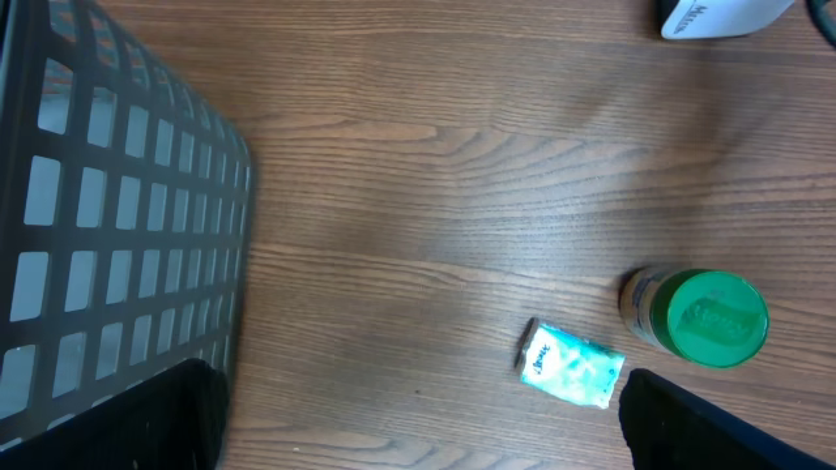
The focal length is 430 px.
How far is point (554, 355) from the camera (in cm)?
34.5
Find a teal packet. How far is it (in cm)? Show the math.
Location: (567, 366)
Edges: (521, 347), (614, 386)
Span in the image = √((614 - 521)² + (386 - 347)²) = 101 px
Actual span ≈ 7.8 cm
Depth = focal length · actual span / span in the image = 430 · 7.8 / 101 = 33.2 cm
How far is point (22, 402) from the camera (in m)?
0.158
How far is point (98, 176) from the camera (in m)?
0.184
